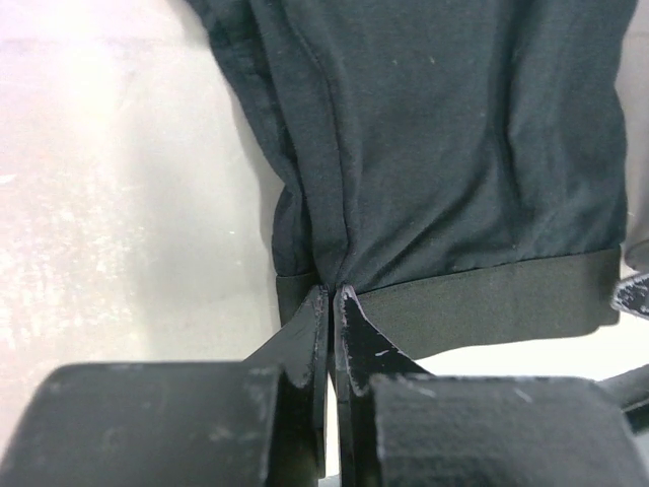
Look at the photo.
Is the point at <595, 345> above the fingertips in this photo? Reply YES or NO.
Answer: NO.
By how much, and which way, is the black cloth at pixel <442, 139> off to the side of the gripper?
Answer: It comes to 4.6 cm right.
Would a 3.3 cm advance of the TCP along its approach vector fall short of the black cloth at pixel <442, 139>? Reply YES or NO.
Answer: YES
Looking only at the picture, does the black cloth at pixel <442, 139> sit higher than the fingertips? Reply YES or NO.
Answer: YES.
